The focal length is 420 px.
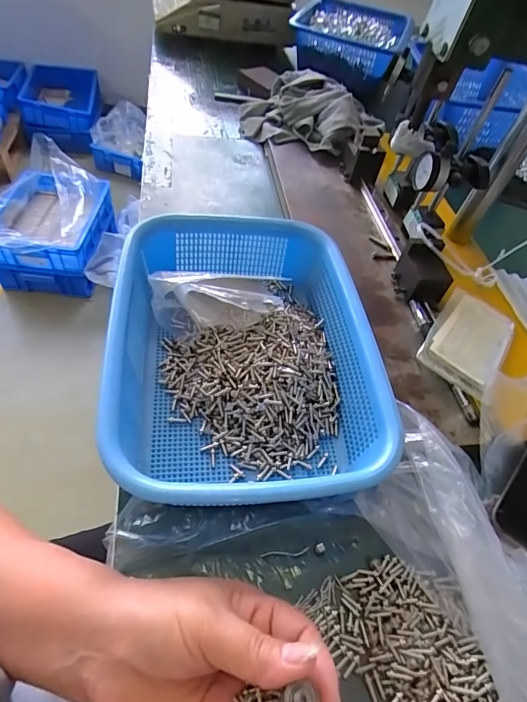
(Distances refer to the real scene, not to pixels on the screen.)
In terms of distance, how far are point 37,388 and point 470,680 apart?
1.299 metres

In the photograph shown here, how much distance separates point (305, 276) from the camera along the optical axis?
456 millimetres

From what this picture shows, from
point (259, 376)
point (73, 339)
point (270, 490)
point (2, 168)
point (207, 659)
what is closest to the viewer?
point (207, 659)

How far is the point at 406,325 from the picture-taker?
440 millimetres

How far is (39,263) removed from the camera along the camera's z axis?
1390 millimetres

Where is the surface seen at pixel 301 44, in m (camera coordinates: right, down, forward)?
(0.073, -0.589, 0.798)

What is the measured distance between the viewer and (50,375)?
1.315 metres

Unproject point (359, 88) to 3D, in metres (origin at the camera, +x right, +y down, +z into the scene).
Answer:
(0.191, -0.524, 0.828)

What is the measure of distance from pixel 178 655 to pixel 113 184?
85.41 inches

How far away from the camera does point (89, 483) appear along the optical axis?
1.050m

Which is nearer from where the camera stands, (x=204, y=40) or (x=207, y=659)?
(x=207, y=659)

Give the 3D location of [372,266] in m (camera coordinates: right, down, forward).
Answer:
(0.129, -0.100, 0.493)

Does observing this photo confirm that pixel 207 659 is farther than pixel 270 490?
No

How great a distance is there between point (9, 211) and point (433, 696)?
1728mm

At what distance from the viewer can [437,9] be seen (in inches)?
14.42

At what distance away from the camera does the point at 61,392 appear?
1.258m

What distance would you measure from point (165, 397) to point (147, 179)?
1.270 feet

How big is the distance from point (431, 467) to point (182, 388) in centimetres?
21.2

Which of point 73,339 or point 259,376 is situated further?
point 73,339

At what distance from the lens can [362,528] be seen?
0.309 m

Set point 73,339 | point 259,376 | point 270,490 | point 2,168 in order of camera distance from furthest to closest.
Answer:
point 2,168
point 73,339
point 259,376
point 270,490

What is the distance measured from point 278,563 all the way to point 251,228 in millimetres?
315

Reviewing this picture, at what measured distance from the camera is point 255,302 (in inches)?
14.67
